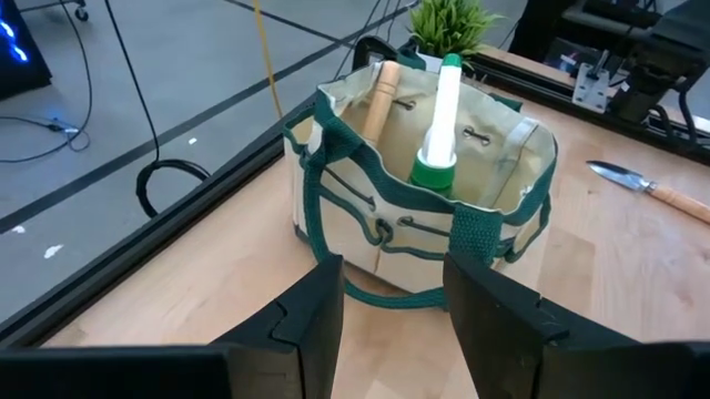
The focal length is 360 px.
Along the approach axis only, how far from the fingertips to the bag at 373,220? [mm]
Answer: About 116 millimetres, forward only.
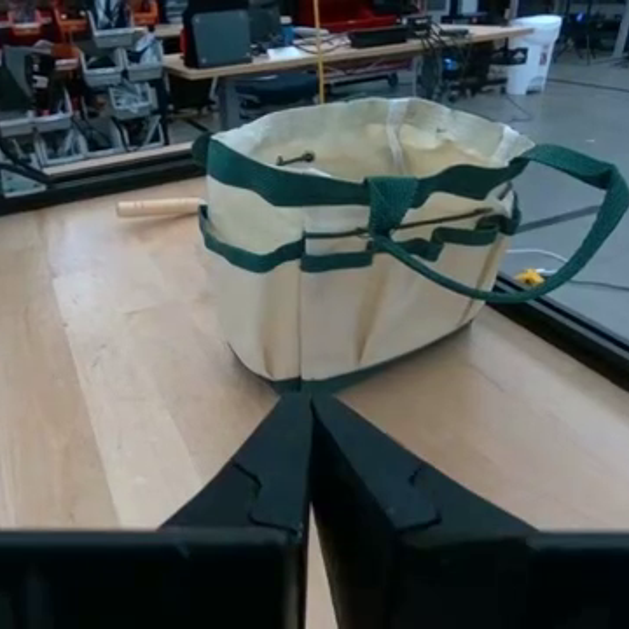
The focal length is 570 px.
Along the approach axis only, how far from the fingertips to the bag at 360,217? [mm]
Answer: About 176 millimetres, forward only.
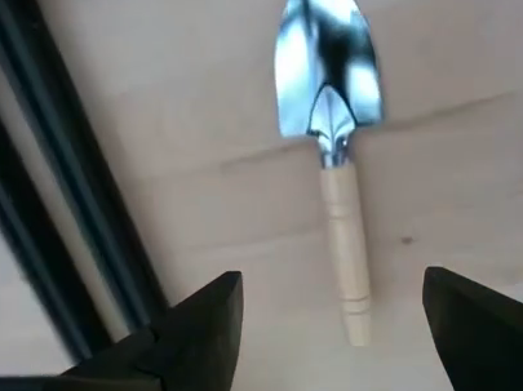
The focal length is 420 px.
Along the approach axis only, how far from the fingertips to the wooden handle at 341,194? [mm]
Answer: About 100 millimetres, forward only.
